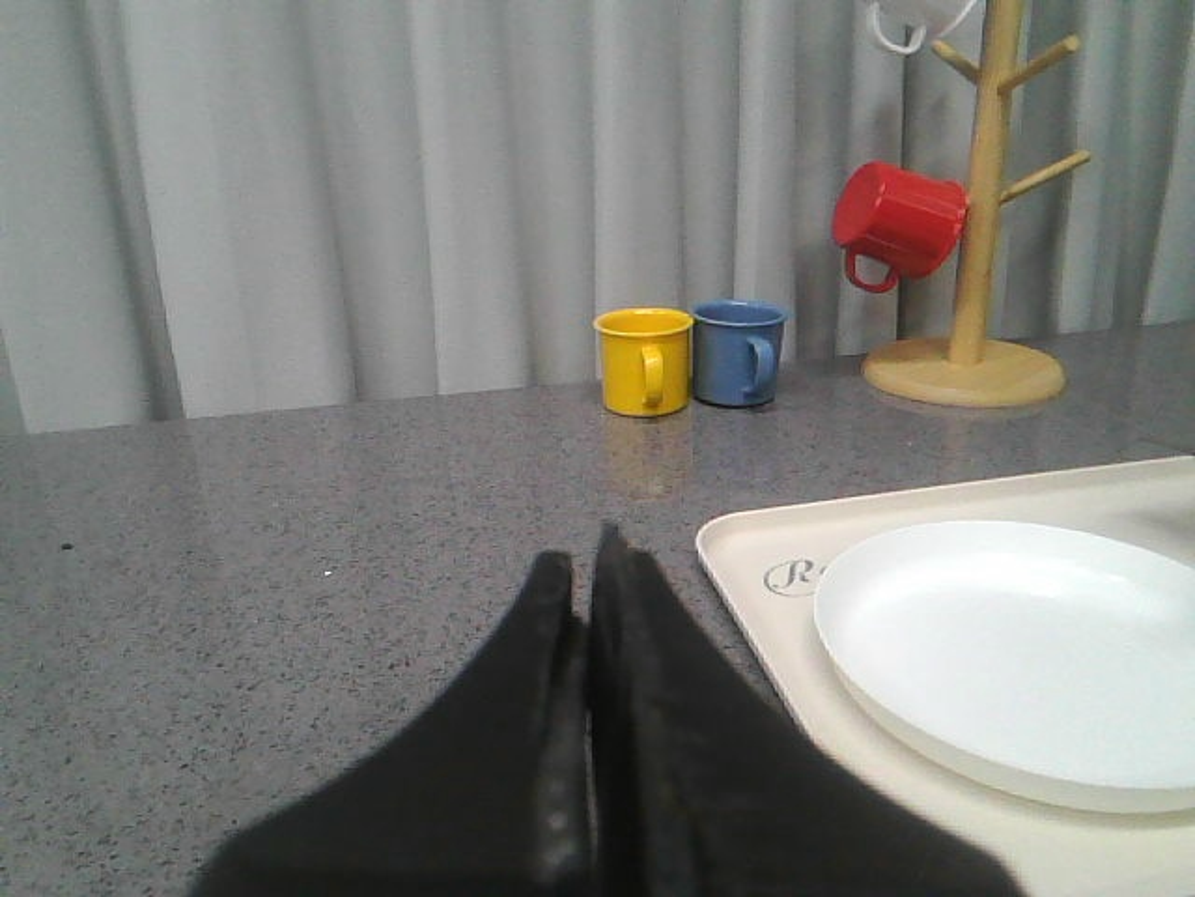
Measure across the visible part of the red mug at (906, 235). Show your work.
Real span ≈ 9.0 cm
Opposite edges: (836, 215), (952, 248)
Span in the image = √((952 − 836)² + (248 − 215)²) = 121 px
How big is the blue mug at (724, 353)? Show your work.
Real span ≈ 6.7 cm
Opposite edges: (693, 353), (779, 353)
Span in the image = 779 − 693 = 86 px
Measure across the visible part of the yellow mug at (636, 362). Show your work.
Real span ≈ 6.6 cm
Opposite edges: (602, 362), (689, 362)
Span in the image = 689 − 602 = 87 px
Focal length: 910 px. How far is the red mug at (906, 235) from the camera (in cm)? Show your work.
Depth = focal length × real span / span in the image = 910 × 9.0 / 121 = 67.7 cm
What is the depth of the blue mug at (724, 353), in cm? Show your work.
Depth = focal length × real span / span in the image = 910 × 6.7 / 86 = 70.9 cm
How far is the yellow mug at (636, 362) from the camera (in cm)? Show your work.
Depth = focal length × real span / span in the image = 910 × 6.6 / 87 = 69.0 cm
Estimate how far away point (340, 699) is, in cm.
38.8
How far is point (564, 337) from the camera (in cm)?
78.0
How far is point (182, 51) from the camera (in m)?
0.646
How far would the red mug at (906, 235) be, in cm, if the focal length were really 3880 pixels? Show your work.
Depth = focal length × real span / span in the image = 3880 × 9.0 / 121 = 288.6 cm
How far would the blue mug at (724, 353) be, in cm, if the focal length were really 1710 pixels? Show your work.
Depth = focal length × real span / span in the image = 1710 × 6.7 / 86 = 133.2 cm
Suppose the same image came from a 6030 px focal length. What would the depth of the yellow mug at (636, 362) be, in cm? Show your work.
Depth = focal length × real span / span in the image = 6030 × 6.6 / 87 = 457.4 cm
